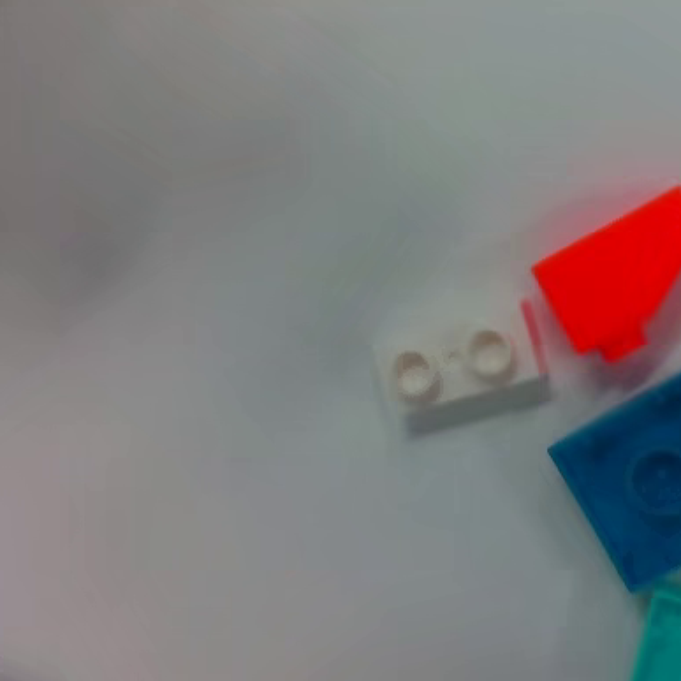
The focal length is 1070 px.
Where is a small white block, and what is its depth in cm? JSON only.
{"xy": [465, 365], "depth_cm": 20.5}
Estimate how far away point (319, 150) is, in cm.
21.7
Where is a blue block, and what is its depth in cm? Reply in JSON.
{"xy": [657, 474], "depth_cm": 20.1}
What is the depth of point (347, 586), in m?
0.223
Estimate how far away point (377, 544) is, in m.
0.221
